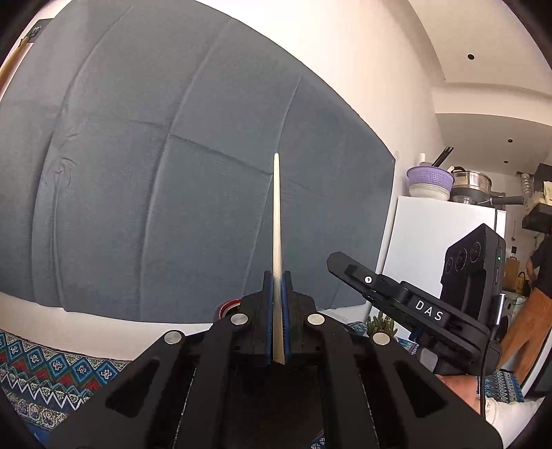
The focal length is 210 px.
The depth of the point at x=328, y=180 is 49.7cm.
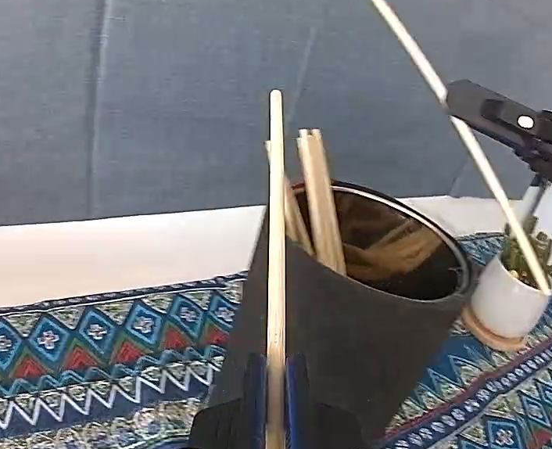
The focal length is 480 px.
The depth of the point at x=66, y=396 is 27.0cm.
